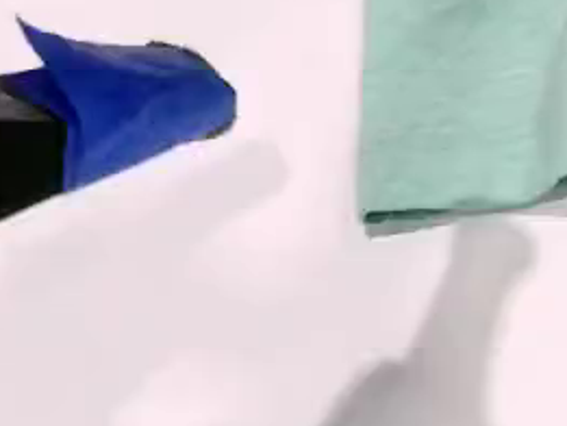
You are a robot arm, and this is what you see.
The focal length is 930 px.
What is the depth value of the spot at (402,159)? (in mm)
178 mm.
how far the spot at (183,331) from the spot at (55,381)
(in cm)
4 cm.
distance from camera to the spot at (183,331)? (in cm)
20 cm.
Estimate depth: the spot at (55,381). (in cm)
22 cm.
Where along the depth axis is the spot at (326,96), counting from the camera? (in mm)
192 mm.
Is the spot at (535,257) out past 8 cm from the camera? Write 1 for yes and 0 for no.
1
